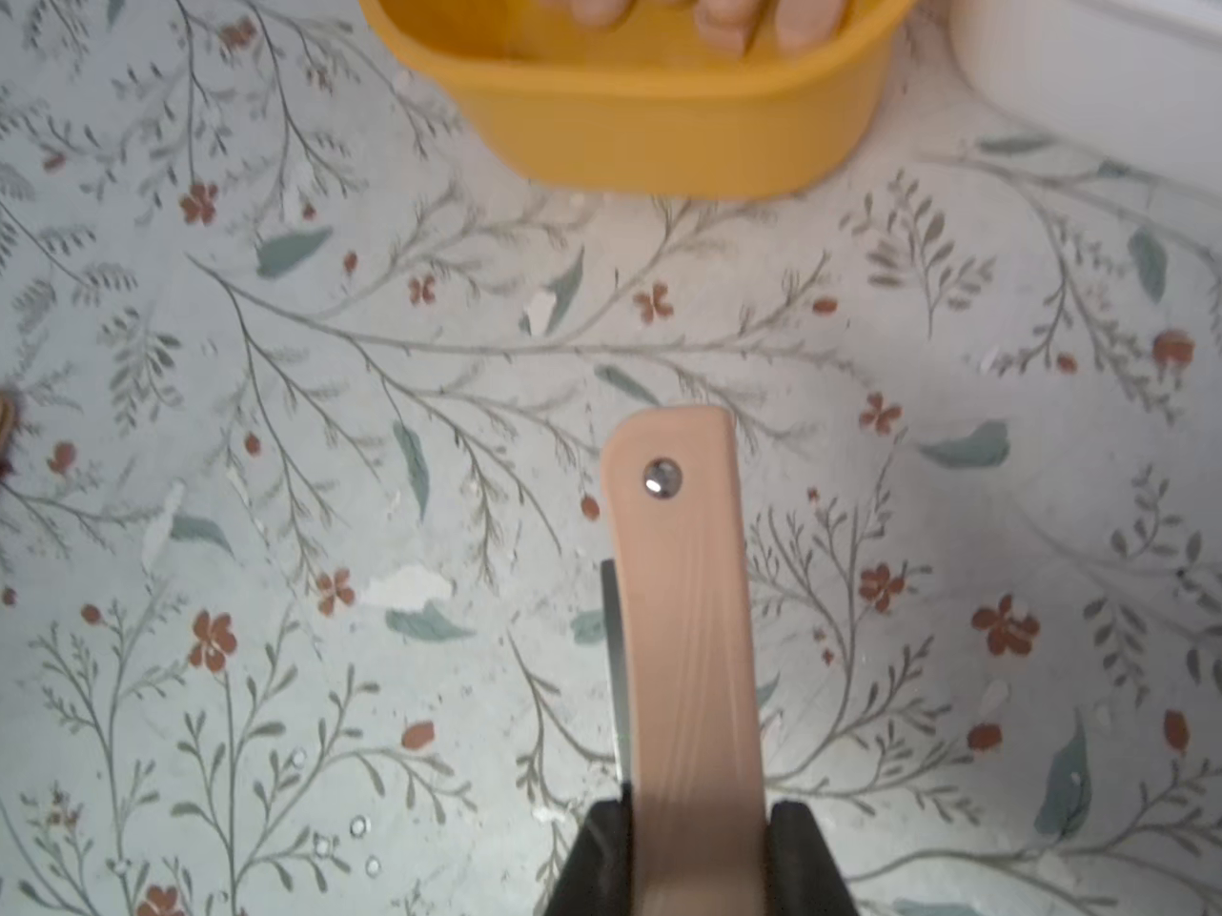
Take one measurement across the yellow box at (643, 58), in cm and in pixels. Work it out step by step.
Physical size ~ 13.4 cm
Edges: (397, 58), (889, 58)
Size in the image = 889 - 397 = 492 px
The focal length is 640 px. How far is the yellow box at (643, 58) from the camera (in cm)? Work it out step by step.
Distance = focal length * physical size / size in the image = 640 * 13.4 / 492 = 17.4 cm
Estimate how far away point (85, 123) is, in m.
0.280
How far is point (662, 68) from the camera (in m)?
0.236
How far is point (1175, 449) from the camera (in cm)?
18.8
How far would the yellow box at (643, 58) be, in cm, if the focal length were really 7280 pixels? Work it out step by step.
Distance = focal length * physical size / size in the image = 7280 * 13.4 / 492 = 198.3 cm
